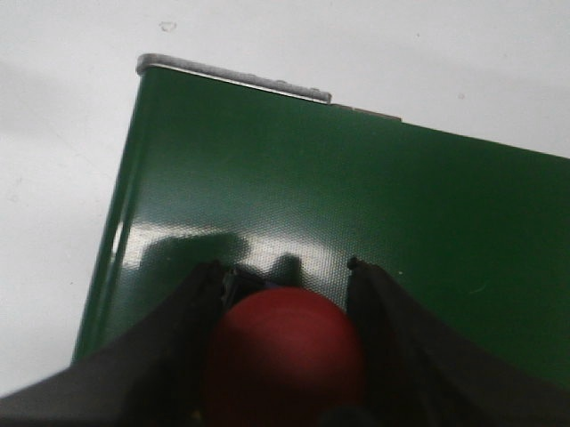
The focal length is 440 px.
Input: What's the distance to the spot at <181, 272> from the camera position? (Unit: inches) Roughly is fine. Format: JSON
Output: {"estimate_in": 7}
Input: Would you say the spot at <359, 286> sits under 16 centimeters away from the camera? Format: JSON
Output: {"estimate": true}
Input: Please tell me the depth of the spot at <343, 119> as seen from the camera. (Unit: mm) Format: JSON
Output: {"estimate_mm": 185}
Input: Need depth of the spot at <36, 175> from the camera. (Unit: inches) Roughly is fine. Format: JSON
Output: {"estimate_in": 9}
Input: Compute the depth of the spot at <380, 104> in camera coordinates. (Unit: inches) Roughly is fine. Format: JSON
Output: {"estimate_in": 10}
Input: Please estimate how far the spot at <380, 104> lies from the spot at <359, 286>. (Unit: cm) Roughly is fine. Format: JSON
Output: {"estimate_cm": 17}
